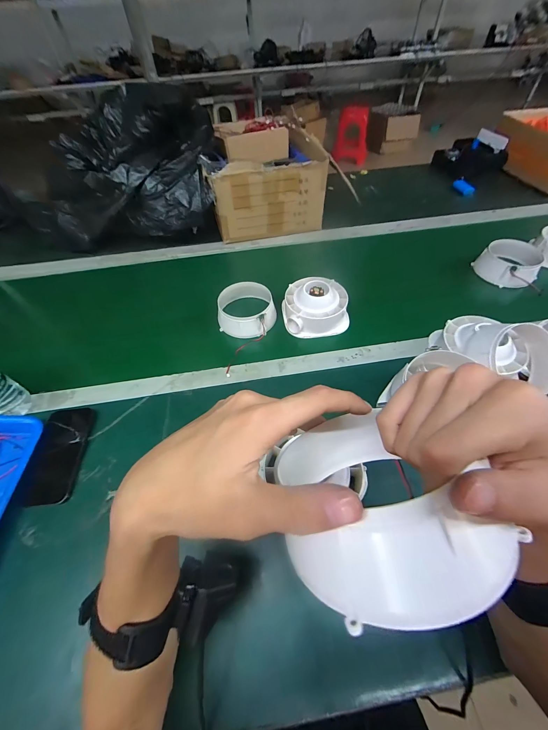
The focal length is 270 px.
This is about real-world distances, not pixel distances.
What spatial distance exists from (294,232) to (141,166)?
404mm

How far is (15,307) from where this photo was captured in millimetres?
860

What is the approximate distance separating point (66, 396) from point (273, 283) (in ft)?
1.889

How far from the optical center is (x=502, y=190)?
88.9cm

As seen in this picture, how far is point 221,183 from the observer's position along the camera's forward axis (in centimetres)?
63.6

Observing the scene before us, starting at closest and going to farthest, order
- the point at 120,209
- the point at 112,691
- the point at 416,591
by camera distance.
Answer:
the point at 416,591 < the point at 112,691 < the point at 120,209

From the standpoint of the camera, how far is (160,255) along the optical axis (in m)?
0.754

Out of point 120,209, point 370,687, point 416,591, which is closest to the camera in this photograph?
point 416,591

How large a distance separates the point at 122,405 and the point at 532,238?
39.77 inches

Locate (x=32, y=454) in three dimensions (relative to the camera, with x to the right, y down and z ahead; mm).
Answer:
(-362, 134, 405)

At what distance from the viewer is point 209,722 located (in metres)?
0.263

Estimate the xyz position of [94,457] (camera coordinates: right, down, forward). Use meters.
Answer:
(-0.282, 0.146, 0.426)

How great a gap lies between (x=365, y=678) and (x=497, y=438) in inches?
13.16

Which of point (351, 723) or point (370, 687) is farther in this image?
point (351, 723)

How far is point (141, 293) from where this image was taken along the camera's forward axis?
787 millimetres

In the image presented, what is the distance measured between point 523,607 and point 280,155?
0.973 metres

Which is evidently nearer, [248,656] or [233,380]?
[248,656]

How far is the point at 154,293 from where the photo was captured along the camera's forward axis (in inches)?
31.14

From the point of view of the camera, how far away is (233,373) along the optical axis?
501mm

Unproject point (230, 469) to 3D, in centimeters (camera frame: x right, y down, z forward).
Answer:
(-2.3, 5.5, 14.2)

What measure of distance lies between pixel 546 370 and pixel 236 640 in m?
0.573

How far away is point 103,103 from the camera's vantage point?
664 mm

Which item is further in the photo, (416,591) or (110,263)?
(110,263)
